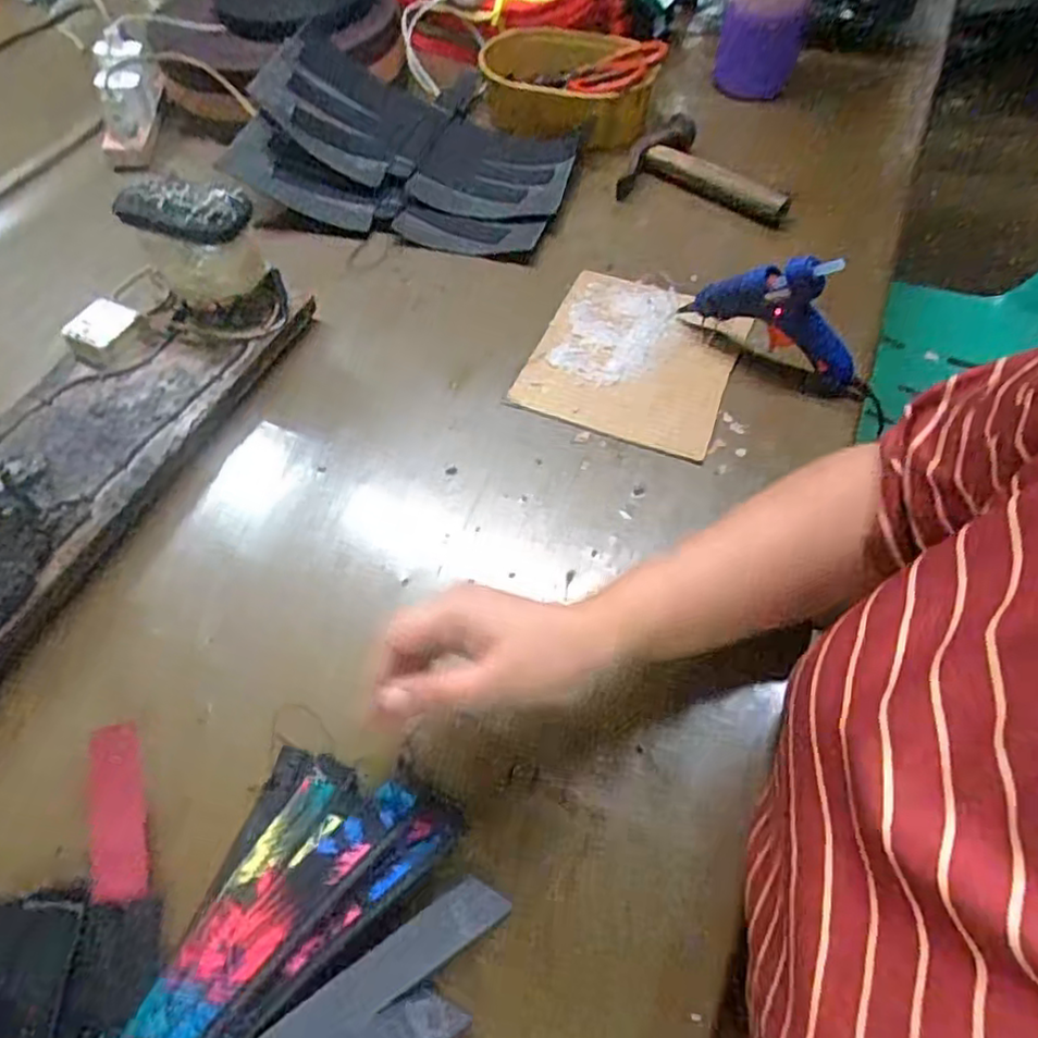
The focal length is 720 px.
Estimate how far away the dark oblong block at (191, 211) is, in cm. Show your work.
Edge pixels: (113, 202), (252, 217)
Actual span parallel to the image plane ~ 10.4 cm
Span in the image = sqrt((252 - 113)**2 + (217 - 202)**2) = 140 px
Depth = focal length * actual span / span in the image = 720 * 10.4 / 140 = 53.5 cm
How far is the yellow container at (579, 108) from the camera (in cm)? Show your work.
Edge pixels: (477, 63), (650, 105)
Actual span parallel to the image plane ~ 19.9 cm
Span in the image = sqrt((650 - 477)**2 + (105 - 63)**2) = 178 px
Depth = focal length * actual span / span in the image = 720 * 19.9 / 178 = 80.5 cm
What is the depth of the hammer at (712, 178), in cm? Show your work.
Edge pixels: (617, 179), (790, 209)
Actual span parallel to the image plane ~ 17.9 cm
Span in the image = sqrt((790 - 617)**2 + (209 - 179)**2) = 176 px
Depth = focal length * actual span / span in the image = 720 * 17.9 / 176 = 73.2 cm
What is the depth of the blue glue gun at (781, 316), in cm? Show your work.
Edge pixels: (692, 298), (855, 380)
Actual span parallel to the image plane ~ 14.0 cm
Span in the image = sqrt((855 - 692)**2 + (380 - 298)**2) = 182 px
Depth = focal length * actual span / span in the image = 720 * 14.0 / 182 = 55.4 cm
